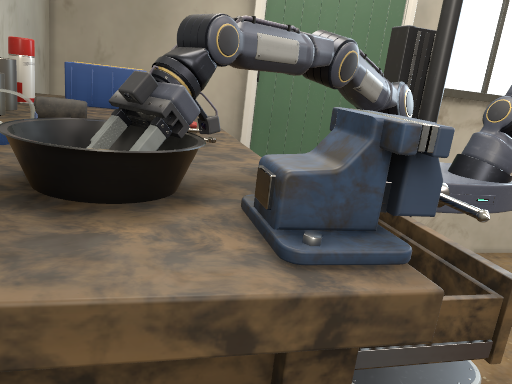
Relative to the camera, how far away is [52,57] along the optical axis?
208.6 centimetres

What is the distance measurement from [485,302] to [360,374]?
31.52 inches

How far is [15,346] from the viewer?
270mm

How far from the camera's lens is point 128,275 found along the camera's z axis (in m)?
0.31

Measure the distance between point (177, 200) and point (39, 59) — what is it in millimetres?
1693

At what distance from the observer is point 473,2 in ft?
8.48

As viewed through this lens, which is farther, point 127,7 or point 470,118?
point 470,118

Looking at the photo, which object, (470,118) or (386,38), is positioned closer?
(386,38)

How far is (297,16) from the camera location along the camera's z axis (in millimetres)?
2237

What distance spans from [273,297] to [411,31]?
118.0 cm

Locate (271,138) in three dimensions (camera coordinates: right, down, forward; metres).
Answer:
(0.084, -0.292, 2.380)

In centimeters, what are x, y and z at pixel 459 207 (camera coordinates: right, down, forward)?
(20.2, 1.5, 43.5)

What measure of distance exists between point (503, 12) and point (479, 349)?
2.73 metres

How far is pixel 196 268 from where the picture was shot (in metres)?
0.34

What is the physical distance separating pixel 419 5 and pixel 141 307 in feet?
8.86

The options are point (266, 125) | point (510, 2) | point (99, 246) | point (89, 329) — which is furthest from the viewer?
point (510, 2)

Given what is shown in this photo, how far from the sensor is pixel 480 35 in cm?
265.7

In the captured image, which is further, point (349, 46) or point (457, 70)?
point (457, 70)

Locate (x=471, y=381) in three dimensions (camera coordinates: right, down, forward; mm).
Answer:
(626, 551, 1269)

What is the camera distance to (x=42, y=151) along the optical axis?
0.42 m

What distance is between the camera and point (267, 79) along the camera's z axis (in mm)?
2285

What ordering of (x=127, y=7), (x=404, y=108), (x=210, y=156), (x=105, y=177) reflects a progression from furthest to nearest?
(x=127, y=7), (x=404, y=108), (x=210, y=156), (x=105, y=177)

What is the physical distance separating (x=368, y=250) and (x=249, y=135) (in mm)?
1986
